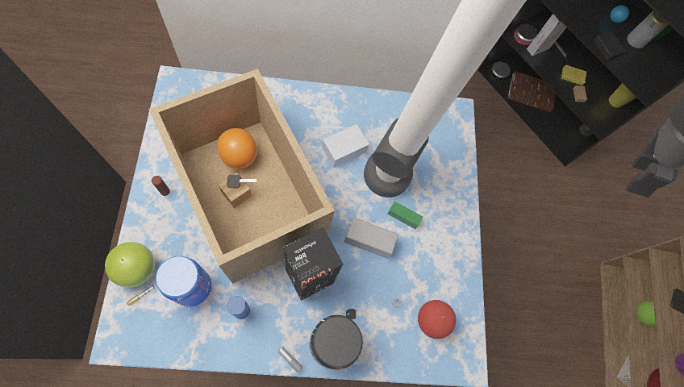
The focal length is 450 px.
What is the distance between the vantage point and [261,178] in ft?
3.02

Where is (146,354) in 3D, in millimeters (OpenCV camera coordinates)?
(-342, 281, 790)

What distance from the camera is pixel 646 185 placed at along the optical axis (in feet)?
1.78

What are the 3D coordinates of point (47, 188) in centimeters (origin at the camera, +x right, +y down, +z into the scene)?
(-78.8, -1.4, 121.2)

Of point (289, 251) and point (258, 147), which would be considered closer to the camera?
point (289, 251)

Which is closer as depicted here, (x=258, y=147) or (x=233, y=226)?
(x=233, y=226)

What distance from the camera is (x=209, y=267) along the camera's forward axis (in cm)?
85.2

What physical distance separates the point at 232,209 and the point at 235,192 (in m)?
0.05

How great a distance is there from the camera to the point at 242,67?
116.6cm

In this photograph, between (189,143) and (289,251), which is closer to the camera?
(289,251)

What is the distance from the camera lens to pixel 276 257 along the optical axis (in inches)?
32.73

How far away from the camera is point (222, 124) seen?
89.8 centimetres

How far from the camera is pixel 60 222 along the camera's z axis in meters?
1.29

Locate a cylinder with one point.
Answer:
(238, 307)

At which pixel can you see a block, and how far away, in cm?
[344,145], 92.8 cm

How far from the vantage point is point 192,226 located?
2.873 ft

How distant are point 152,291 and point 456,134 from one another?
699 millimetres

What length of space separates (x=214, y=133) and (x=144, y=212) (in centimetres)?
20.4

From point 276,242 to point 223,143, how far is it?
246 millimetres

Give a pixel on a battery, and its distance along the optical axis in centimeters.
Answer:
[289,359], 79.7 centimeters
